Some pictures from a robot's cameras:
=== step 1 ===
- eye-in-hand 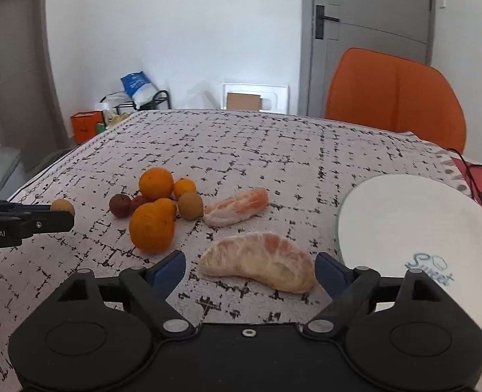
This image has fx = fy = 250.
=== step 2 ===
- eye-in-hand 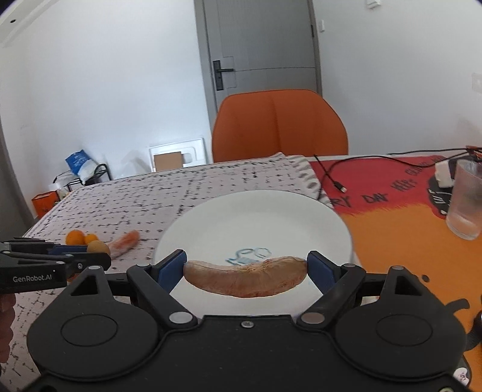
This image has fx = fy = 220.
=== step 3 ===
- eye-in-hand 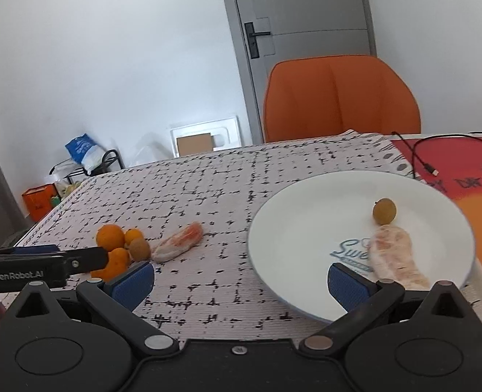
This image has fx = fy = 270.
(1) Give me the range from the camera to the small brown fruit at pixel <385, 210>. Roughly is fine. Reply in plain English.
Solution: 25 centimetres.
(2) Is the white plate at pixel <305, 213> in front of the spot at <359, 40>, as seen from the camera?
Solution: Yes.
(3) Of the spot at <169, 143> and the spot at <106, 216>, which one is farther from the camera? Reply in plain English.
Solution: The spot at <169, 143>.
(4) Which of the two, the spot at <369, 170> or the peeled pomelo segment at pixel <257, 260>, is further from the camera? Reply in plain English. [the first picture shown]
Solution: The spot at <369, 170> is further away.
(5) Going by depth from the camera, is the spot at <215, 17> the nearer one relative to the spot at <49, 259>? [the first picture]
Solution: No.
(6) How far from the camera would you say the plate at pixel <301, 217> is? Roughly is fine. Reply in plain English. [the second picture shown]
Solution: Around 27 centimetres.
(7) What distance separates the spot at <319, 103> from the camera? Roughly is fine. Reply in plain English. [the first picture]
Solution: Roughly 151 centimetres.
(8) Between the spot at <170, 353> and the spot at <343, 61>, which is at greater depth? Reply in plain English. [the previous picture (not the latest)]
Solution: It would be the spot at <343, 61>.
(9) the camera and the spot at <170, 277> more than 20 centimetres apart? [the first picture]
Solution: No.
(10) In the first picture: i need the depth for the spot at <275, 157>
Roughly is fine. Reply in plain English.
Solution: The depth is 33 centimetres.
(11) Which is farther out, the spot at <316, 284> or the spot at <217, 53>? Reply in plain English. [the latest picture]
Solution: The spot at <217, 53> is deeper.
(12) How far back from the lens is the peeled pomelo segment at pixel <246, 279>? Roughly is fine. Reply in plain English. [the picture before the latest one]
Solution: 12 centimetres from the camera.
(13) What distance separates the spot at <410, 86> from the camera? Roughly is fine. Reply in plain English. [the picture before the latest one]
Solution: 59 centimetres or so.
